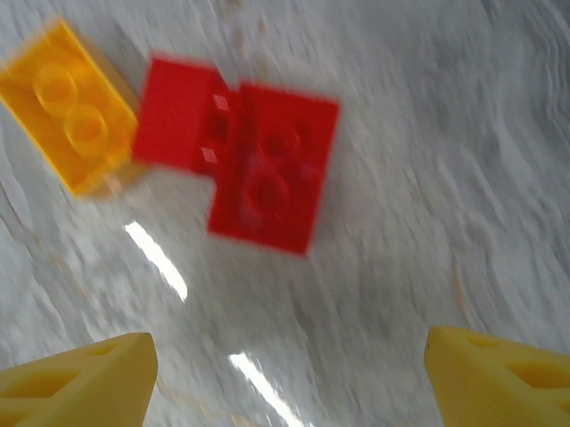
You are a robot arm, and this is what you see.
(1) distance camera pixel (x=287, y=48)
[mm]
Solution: 127
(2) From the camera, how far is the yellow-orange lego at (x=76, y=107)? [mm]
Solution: 109
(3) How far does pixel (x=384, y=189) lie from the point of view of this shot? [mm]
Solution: 126
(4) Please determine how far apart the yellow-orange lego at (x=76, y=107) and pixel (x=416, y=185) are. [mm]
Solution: 117
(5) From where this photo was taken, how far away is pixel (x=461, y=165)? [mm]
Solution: 124
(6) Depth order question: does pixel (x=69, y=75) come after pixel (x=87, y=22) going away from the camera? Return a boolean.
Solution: false
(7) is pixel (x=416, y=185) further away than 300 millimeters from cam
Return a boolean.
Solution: false
